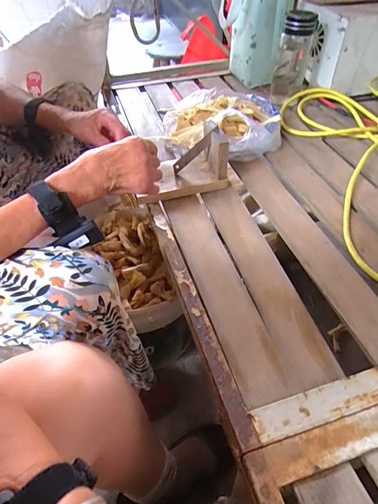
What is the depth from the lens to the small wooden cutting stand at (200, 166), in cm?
58.1
